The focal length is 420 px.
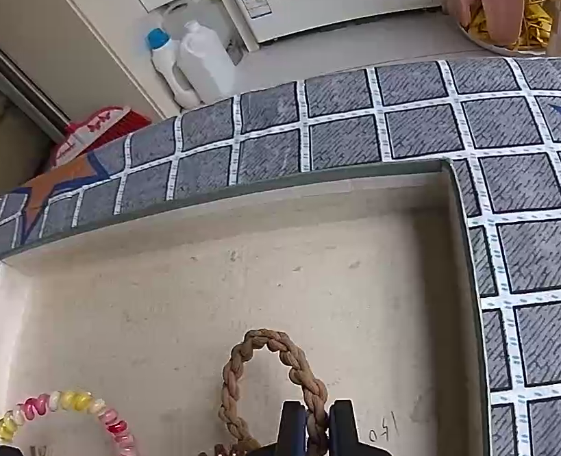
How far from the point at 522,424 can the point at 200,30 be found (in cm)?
123.6

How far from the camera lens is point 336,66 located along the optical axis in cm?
114.0

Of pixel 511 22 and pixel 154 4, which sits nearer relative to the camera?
pixel 511 22

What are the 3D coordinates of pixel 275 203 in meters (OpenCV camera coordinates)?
(-0.003, -0.011, 0.190)

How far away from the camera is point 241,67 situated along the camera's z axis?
1.295m

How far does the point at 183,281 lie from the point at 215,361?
49 millimetres

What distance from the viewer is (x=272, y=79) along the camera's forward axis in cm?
120.9

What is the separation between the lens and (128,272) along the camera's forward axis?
229 mm

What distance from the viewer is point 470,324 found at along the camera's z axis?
0.130 metres

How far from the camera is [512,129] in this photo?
0.626ft

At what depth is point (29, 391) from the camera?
0.218m

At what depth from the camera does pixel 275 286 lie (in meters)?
0.190

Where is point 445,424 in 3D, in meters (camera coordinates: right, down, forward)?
(0.061, 0.071, 0.133)

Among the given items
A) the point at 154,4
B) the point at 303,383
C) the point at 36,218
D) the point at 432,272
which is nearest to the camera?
the point at 303,383

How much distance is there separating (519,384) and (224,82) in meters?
1.222

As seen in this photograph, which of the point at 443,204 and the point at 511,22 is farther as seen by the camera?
the point at 511,22

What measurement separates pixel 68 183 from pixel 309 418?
27.1cm

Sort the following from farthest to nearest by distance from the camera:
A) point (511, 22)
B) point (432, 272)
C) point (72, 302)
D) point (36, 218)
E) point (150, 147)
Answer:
1. point (511, 22)
2. point (36, 218)
3. point (150, 147)
4. point (72, 302)
5. point (432, 272)

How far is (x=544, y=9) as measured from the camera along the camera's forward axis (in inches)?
36.21

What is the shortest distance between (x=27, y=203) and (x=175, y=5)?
1.093m

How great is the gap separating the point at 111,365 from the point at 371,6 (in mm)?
1228

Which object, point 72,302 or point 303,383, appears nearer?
point 303,383

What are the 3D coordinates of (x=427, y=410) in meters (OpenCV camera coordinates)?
(0.054, 0.066, 0.139)
